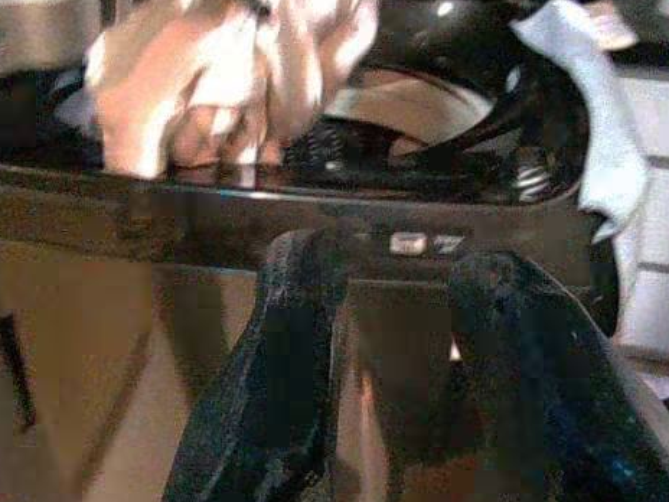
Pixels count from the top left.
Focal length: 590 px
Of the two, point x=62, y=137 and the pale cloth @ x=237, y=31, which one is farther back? point x=62, y=137
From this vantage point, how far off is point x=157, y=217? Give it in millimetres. 338
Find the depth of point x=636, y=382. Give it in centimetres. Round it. 6
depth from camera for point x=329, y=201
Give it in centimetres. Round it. 32
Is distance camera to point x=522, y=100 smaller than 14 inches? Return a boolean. False
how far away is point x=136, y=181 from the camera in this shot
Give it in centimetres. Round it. 33
